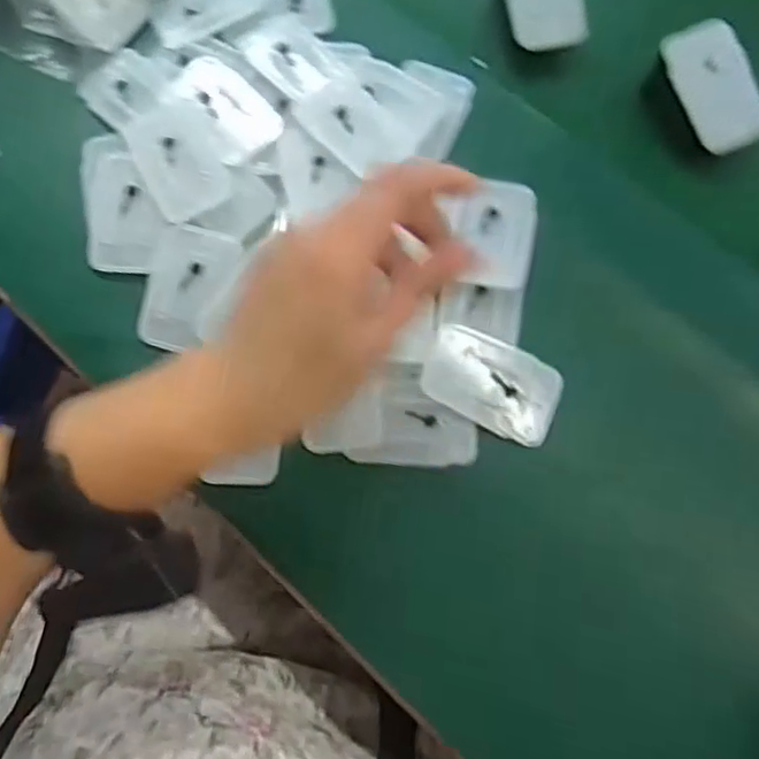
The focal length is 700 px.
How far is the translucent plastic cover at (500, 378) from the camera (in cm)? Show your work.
Endpoints: (424, 359), (555, 414)
Physical size ≈ 7.5 cm
Apparent size = √((555 - 424)² + (414 - 359)²) = 142 px
Distance from the camera = focal length × physical size / apparent size = 700 × 7.5 / 142 = 37.0 cm
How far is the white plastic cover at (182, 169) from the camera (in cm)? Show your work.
Endpoints: (153, 104), (202, 214)
Physical size ≈ 7.0 cm
Apparent size = √((202 - 153)² + (214 - 104)²) = 120 px
Distance from the camera = focal length × physical size / apparent size = 700 × 7.0 / 120 = 40.8 cm
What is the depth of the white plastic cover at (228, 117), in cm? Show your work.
Endpoints: (186, 63), (264, 151)
Physical size ≈ 6.9 cm
Apparent size = √((264 - 186)² + (151 - 63)²) = 118 px
Distance from the camera = focal length × physical size / apparent size = 700 × 6.9 / 118 = 40.9 cm
